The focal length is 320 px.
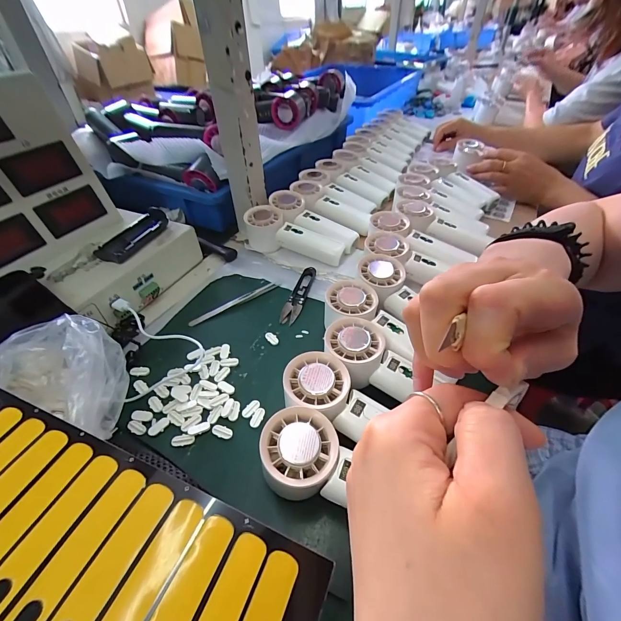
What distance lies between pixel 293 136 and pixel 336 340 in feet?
1.617

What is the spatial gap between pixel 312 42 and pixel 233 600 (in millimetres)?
1685

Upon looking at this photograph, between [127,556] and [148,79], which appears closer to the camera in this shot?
[127,556]

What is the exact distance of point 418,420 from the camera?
117mm

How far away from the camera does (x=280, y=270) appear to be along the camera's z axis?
0.472 m

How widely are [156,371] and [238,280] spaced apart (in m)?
0.168

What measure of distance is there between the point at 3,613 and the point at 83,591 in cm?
3.2

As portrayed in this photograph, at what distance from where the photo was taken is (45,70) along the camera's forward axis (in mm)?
562

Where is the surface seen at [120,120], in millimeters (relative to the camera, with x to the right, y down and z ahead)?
(-358, -359, 603)

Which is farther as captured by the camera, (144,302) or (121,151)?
(121,151)

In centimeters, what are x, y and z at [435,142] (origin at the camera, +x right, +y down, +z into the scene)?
(32.6, -43.8, 83.0)

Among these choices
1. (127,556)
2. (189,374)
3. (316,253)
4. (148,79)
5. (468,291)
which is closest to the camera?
(468,291)

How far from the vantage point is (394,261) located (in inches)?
15.48

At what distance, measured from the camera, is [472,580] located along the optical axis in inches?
3.19

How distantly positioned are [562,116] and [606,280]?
2.455 ft

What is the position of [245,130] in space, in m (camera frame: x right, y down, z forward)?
(-0.089, -0.245, 0.436)

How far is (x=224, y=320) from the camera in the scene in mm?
400

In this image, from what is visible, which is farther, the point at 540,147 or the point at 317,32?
the point at 317,32

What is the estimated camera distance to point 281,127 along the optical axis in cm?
64.2

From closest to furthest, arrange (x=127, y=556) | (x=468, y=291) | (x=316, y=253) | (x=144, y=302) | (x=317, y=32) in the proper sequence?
(x=468, y=291) < (x=127, y=556) < (x=144, y=302) < (x=316, y=253) < (x=317, y=32)

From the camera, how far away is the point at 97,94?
7.019 feet

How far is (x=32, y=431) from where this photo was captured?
20.1cm

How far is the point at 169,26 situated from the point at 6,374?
105.03 inches
